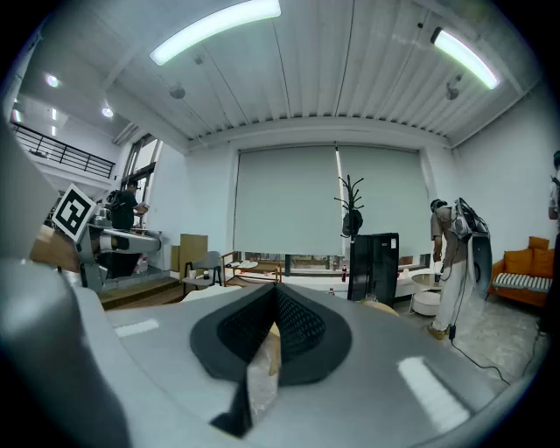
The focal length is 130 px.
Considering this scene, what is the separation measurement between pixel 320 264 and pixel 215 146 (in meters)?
2.66

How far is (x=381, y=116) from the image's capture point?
1.44m

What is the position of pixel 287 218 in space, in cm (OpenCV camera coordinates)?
(13.6, 2.1, 191.4)

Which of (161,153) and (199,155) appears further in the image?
(161,153)

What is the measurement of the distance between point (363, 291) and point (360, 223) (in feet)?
2.43

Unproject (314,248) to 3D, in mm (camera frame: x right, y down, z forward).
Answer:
(515, 441, 1804)

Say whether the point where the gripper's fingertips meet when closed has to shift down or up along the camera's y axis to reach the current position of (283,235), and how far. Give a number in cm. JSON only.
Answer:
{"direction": "down", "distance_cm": 22.2}

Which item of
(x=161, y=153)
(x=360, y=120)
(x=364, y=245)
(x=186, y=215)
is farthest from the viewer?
(x=161, y=153)

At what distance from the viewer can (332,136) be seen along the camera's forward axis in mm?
1808

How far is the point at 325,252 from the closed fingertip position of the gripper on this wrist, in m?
1.85

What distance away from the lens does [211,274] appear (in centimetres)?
151.7

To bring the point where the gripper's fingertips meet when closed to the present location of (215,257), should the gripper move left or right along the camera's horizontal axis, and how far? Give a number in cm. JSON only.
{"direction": "left", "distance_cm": 85.3}

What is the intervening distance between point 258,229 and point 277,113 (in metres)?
1.80

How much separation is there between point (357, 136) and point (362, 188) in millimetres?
858

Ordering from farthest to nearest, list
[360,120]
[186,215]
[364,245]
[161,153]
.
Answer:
[161,153] > [186,215] > [360,120] > [364,245]

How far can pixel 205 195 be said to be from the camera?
78.91 inches

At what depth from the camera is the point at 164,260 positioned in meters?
1.82

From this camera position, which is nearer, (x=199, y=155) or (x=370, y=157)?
(x=370, y=157)

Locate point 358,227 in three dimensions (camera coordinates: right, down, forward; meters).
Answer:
(0.840, 0.116, 1.258)

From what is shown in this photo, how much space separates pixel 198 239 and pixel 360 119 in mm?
3177

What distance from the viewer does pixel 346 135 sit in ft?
5.73

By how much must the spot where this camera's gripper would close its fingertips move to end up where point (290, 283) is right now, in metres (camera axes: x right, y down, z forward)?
(0.177, 0.824, 1.529)

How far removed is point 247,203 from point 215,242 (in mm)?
781

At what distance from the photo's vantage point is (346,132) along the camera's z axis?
1704 millimetres

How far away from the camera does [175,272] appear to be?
187.5 centimetres

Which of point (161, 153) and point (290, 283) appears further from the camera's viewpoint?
point (161, 153)

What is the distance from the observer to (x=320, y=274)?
6.024 feet
